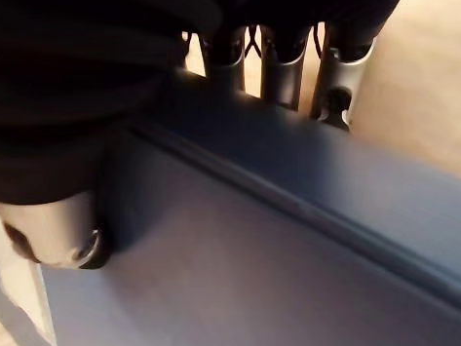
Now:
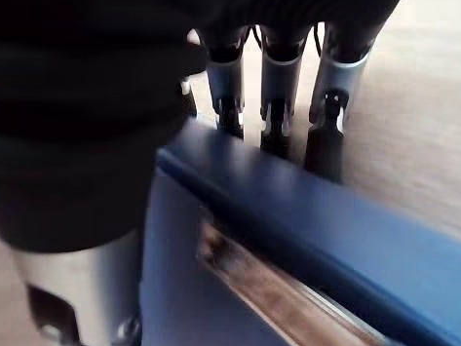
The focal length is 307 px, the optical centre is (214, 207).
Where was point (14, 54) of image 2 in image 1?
on the gripper
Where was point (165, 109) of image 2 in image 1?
on the gripper
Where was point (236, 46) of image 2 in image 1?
on the gripper
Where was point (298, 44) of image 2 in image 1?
on the gripper
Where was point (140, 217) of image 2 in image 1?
on the gripper
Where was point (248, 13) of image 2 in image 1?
on the gripper
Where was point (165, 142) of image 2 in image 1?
on the gripper
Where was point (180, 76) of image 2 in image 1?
on the gripper
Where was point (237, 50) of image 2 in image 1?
on the gripper
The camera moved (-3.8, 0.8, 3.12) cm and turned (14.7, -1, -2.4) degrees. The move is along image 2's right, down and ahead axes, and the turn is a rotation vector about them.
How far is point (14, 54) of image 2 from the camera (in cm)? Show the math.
In image 1: it moves with the camera, so can't triangulate
Depth ~ 4.3 cm
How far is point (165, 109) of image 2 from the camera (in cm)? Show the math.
In image 1: it moves with the camera, so can't triangulate
Depth ~ 6.0 cm
